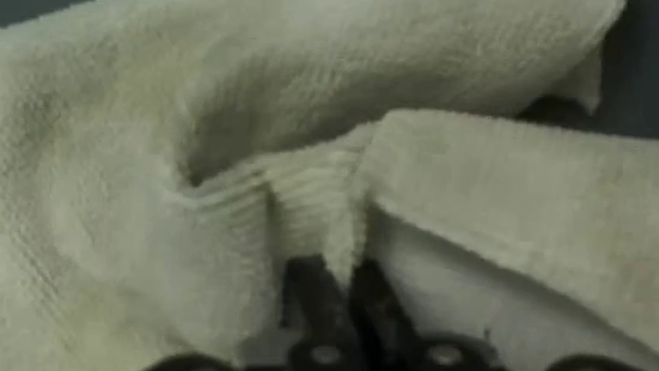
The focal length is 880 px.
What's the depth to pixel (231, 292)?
~6.9 in
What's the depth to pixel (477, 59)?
~7.3 in
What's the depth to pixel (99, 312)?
~7.0 in
